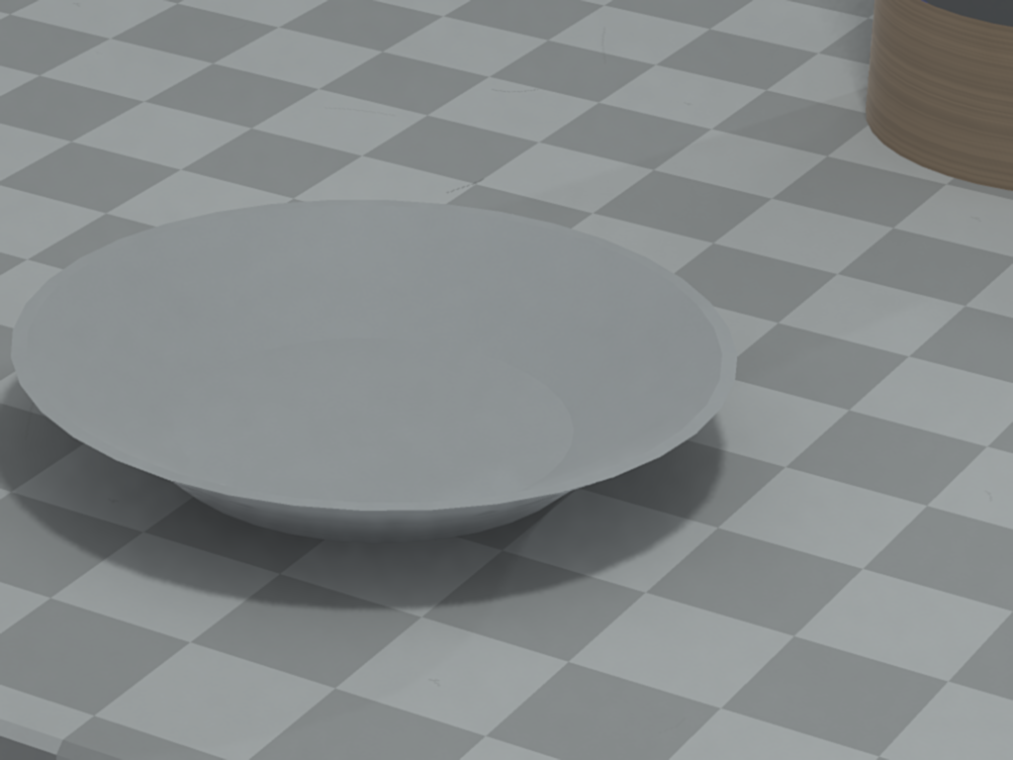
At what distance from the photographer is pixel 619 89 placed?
37.59 inches

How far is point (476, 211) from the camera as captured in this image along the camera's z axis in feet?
2.716

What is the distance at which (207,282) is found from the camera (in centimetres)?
80.9

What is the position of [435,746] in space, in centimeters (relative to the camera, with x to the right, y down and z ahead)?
(-1.2, 6.3, 67.2)

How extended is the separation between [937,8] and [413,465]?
0.210 meters

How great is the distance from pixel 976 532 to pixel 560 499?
3.18 inches

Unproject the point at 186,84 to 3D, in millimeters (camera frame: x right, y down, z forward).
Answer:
(-78, -72, 947)

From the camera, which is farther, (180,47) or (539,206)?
(180,47)

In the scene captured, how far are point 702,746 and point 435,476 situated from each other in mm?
103

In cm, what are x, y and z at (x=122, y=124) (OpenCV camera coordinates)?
(-9.1, -6.1, 92.3)

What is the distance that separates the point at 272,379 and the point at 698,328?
0.287ft

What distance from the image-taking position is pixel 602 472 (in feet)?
2.362

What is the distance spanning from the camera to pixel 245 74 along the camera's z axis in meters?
0.955

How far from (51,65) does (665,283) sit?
0.723 feet

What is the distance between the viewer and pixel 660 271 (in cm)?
80.3

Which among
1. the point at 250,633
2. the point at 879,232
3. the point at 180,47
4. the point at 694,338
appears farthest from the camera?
the point at 180,47

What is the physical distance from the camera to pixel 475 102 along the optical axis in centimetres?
94.4

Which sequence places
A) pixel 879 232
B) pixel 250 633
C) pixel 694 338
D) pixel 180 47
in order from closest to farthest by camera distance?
pixel 250 633
pixel 694 338
pixel 879 232
pixel 180 47

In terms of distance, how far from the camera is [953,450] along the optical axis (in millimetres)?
782

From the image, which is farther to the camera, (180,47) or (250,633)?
(180,47)

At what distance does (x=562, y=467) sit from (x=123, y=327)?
0.098 m

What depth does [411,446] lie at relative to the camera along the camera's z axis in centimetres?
76.6

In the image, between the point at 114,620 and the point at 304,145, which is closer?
the point at 114,620
